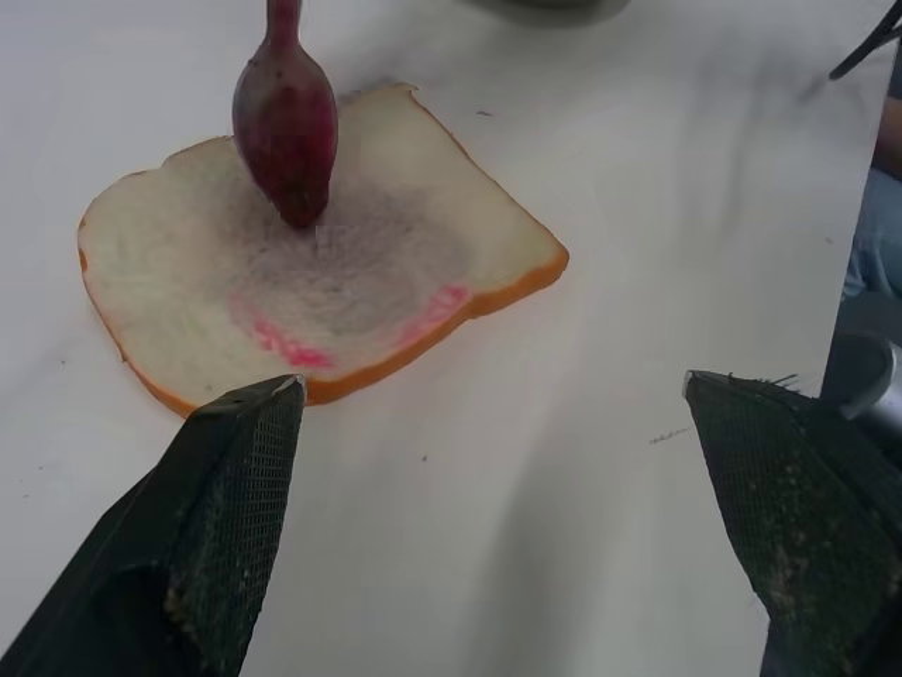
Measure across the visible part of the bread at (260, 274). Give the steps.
True size: about 12.9 cm
Edge pixels: (116, 341), (482, 172)
Size in pixels = sqrt((482 - 116)^2 + (341 - 172)^2) = 403 px
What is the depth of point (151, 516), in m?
0.061
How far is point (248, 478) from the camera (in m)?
0.075
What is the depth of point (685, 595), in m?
0.143
